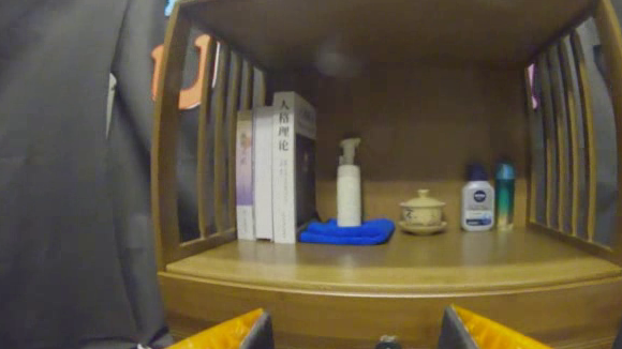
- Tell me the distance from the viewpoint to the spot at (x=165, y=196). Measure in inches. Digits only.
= 15.1
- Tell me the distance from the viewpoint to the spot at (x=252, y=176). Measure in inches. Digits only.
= 21.8
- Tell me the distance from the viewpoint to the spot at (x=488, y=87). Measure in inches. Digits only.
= 23.7
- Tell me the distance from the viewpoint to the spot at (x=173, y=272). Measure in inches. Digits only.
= 14.6
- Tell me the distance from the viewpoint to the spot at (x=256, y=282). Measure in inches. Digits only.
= 13.6
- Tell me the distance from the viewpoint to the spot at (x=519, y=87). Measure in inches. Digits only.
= 23.0
